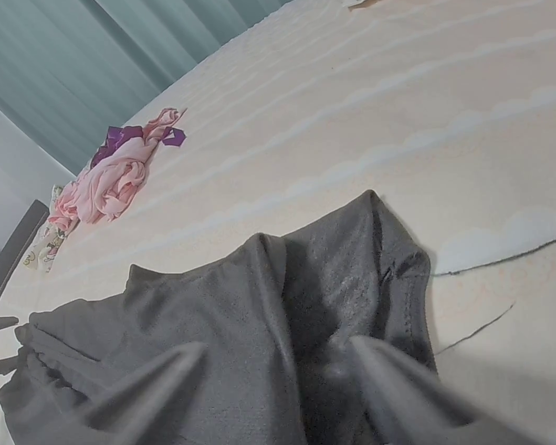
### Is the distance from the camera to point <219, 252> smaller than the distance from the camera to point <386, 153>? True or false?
False.

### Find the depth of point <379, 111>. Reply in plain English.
Seen from the camera, point <379, 111> lies at a depth of 18.5 cm.

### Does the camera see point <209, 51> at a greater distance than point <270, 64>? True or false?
True.

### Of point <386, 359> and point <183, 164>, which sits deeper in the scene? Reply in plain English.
Of point <386, 359> and point <183, 164>, the camera is farther from point <183, 164>.

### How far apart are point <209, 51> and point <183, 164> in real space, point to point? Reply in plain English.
The real-world distance between point <209, 51> and point <183, 164> is approximately 134.0 cm.

